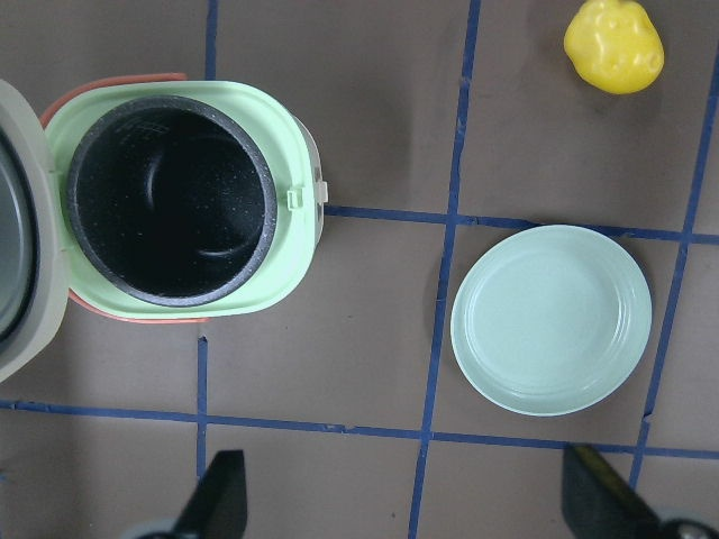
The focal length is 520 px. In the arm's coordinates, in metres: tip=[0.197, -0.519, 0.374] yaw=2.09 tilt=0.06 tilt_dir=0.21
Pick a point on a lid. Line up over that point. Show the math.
Lid: pixel (38, 303)
Spot straight below the gripper: (381, 269)
Error right in the picture ≈ -0.219 m
Error up in the picture ≈ 0.014 m, ignoring height (the point only appears below the landing spot because of the viewpoint)
Picture right, in the arm's axes = (cos(yaw), sin(yaw)) = (cos(2.09), sin(2.09)) = (-0.496, 0.868)
Picture up, in the arm's axes = (-sin(yaw), cos(yaw)) = (-0.868, -0.496)
Move = error right · picture right + error up · picture up = -0.219 · (-0.496, 0.868) + 0.014 · (-0.868, -0.496) = (0.096, -0.197) m
New position = tip + move = (0.197, -0.519) + (0.096, -0.197) = (0.293, -0.716) m
Length of the move = √(0.096² + (-0.197)²) = 0.219 m
Lined up to begin with (within 0.02 m)? 0.219 ≥ 0.02, so no
